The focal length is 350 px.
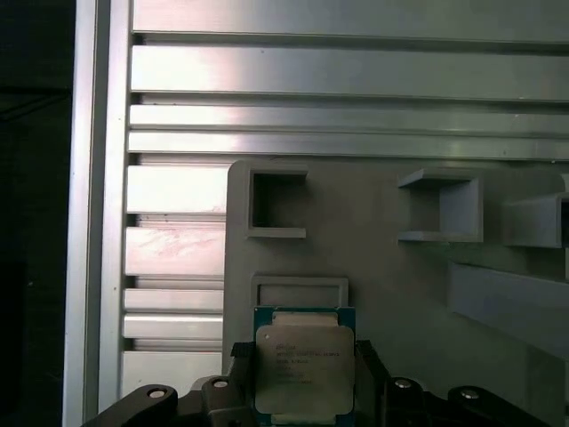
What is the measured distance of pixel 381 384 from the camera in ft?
0.38

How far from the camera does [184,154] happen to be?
0.23 metres

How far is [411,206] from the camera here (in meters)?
0.22

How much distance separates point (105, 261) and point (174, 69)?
0.13 meters

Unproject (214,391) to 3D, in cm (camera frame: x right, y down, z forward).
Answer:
(-2.1, 5.3, 10.6)

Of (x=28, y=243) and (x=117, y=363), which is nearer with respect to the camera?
(x=117, y=363)

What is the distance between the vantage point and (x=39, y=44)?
107.8 cm

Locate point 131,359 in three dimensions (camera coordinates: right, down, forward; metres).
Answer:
(-0.097, 0.091, 0.224)

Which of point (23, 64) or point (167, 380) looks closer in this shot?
point (167, 380)

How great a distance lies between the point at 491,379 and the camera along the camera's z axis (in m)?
0.22

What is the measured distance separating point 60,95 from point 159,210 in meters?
1.01

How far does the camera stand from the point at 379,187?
0.22 meters

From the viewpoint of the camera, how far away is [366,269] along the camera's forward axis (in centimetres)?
22.1

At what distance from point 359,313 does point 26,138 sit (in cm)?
122.1

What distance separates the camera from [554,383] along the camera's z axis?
0.22m

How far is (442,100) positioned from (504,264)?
11.4 cm

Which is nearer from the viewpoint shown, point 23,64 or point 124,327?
point 124,327

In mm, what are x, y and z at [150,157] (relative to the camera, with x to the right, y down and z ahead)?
(-87, -40, 232)

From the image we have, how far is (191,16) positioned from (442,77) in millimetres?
172

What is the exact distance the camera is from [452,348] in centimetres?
22.1

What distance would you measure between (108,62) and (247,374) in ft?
0.71
